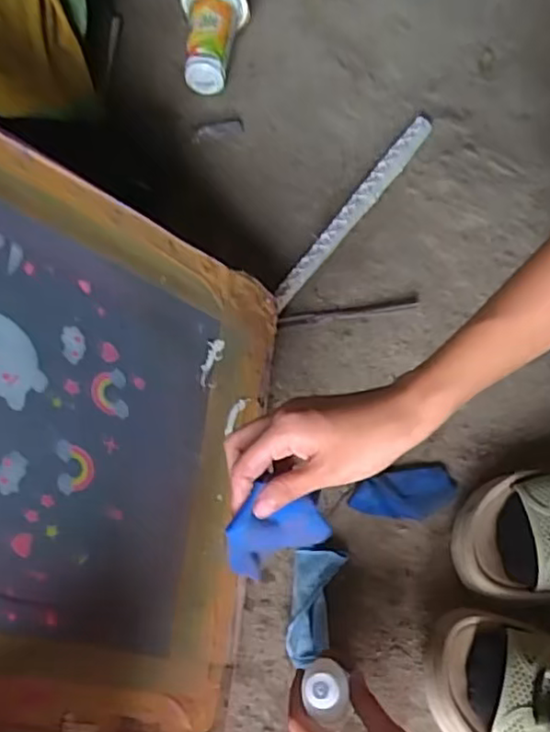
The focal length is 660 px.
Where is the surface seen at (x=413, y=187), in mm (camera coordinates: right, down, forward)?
(140, -176, 694)

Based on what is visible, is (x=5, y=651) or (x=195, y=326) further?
(x=195, y=326)

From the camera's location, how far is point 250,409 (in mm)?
526

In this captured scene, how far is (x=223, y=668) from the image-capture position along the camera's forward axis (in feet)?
1.437

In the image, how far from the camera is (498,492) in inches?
19.92

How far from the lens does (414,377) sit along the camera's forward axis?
36.7cm

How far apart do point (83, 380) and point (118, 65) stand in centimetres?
43.3

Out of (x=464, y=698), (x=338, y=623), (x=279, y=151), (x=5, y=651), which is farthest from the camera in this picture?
(x=279, y=151)

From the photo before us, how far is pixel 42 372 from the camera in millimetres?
423

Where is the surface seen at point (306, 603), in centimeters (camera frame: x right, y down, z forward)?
(2.4, 18.0, 47.7)

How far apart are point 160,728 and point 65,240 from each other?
0.335 meters

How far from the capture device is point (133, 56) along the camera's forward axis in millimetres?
755

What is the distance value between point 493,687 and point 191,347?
33.0 cm

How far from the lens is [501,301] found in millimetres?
359

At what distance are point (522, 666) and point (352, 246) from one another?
40.5cm

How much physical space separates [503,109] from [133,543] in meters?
0.601

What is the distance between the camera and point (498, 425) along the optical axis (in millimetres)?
563

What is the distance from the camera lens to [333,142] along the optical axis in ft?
2.382

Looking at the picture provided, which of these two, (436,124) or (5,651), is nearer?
(5,651)

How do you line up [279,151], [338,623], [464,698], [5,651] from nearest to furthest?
[5,651] < [464,698] < [338,623] < [279,151]

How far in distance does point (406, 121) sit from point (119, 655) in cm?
59.7

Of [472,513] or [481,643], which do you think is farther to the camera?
[472,513]

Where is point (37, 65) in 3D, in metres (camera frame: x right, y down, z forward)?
(-0.213, -0.264, 0.637)
